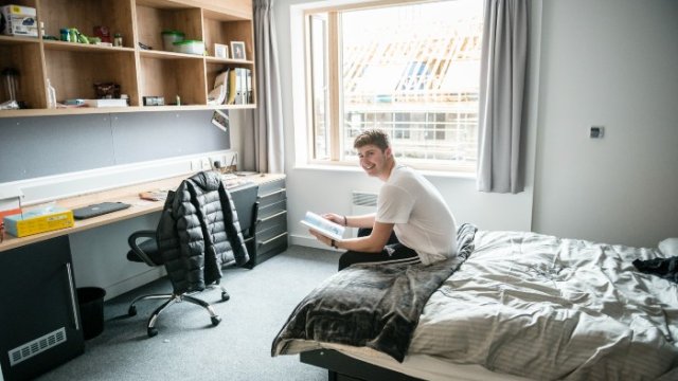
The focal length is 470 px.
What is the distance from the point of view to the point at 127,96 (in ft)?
10.3

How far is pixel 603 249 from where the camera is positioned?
2.57 meters

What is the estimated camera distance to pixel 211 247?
111 inches

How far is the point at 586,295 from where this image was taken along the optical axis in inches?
78.2

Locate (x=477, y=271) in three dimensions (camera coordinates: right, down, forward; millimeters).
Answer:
(663, 389, 2275)

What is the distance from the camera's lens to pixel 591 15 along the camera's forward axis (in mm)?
3191

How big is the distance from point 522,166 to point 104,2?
3.09m

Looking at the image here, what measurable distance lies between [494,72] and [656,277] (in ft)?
5.82

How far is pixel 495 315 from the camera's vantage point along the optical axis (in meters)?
1.82

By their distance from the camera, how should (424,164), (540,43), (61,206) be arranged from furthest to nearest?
(424,164) > (540,43) > (61,206)

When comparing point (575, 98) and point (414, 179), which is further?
point (575, 98)

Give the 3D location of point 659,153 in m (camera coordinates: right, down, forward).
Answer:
(2.13, -0.24, 3.16)

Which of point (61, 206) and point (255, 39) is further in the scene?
point (255, 39)

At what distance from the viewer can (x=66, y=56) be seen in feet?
9.78

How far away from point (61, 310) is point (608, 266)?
280 centimetres

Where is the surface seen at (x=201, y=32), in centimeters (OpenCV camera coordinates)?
(-103, -119, 356)

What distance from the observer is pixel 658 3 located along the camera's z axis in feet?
9.93

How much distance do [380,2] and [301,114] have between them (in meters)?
1.21

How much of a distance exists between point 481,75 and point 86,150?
111 inches

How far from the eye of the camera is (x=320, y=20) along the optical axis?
440cm

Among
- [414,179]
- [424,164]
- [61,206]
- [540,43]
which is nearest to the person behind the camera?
[414,179]

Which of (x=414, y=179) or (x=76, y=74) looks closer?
(x=414, y=179)

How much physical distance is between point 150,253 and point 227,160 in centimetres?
165
